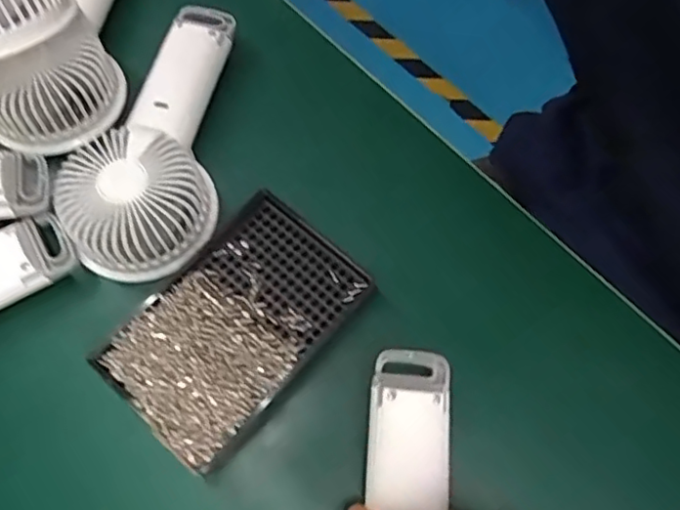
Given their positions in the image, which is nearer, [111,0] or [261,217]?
[261,217]

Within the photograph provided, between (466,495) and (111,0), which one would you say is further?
(111,0)

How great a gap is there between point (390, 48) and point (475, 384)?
1102 mm

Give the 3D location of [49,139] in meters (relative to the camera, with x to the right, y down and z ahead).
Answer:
(-0.180, -0.072, 0.376)

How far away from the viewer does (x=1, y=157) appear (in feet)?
1.132

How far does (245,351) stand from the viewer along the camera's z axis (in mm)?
328

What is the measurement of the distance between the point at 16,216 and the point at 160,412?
0.464 feet

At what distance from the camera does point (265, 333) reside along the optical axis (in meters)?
0.335

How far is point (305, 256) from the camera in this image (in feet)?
1.161

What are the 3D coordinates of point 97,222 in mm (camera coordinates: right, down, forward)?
(-132, -18, 332)

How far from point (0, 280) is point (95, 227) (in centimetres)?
5.9

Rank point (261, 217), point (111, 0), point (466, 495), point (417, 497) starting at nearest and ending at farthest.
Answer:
point (417, 497) → point (466, 495) → point (261, 217) → point (111, 0)

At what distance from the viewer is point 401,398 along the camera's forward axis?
30.3 centimetres

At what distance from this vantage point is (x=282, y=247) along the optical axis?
355mm

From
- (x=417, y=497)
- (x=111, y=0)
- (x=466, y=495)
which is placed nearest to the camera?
(x=417, y=497)

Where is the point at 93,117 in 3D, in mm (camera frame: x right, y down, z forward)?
(-157, -87, 386)

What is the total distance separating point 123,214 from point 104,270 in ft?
0.145

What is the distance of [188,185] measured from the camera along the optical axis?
352 mm

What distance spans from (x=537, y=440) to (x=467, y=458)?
40 millimetres

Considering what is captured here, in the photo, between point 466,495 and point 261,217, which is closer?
point 466,495

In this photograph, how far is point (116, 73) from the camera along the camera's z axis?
399mm

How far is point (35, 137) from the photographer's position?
1.227 feet

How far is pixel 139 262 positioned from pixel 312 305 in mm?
104
